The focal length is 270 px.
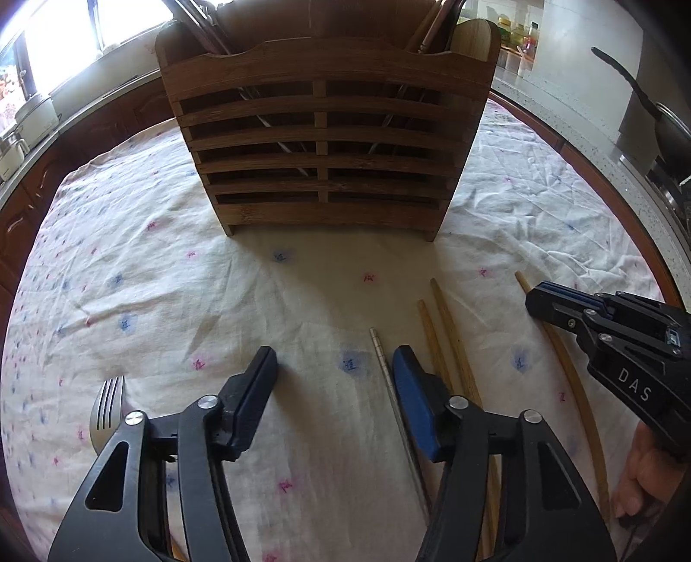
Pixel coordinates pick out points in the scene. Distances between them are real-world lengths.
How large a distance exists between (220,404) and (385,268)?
11.3 centimetres

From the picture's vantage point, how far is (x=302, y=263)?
153 millimetres

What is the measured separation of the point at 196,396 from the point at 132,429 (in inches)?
2.25

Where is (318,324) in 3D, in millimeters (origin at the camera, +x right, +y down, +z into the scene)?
(-7, 21, 133)

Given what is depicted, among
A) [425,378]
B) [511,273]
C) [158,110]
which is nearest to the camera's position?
[425,378]

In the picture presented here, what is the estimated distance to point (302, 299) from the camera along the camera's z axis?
5.52 inches

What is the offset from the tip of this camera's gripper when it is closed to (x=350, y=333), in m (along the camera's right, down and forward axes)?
(0.009, -0.010, 0.000)

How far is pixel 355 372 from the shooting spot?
120mm

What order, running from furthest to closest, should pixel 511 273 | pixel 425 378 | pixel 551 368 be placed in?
pixel 511 273 > pixel 551 368 > pixel 425 378

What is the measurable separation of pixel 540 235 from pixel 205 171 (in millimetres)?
247

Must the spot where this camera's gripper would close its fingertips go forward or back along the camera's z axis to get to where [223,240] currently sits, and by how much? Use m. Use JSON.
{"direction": "forward", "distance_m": 0.033}

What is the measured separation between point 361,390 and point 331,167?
10.8 cm

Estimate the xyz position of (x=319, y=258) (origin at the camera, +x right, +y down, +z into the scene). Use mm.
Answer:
(-7, -15, 155)

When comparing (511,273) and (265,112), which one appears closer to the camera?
(265,112)

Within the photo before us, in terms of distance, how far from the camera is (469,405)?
0.073 m

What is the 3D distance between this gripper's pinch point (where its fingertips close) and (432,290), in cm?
6.6

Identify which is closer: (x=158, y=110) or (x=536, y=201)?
(x=536, y=201)

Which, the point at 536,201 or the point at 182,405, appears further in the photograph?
the point at 536,201

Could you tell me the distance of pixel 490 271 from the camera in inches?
5.91

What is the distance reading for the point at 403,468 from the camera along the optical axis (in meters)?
0.095

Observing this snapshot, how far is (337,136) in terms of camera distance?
10.9 centimetres

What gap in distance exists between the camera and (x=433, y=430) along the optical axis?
2.66 inches

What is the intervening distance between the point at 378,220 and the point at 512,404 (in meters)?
0.131

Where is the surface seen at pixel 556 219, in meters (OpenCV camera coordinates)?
(0.213, -0.061, 0.181)

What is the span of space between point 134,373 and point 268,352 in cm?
8.7

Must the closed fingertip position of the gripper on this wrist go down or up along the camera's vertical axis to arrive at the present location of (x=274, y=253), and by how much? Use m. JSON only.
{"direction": "up", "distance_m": 0.053}

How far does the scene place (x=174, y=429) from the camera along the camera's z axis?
0.065m
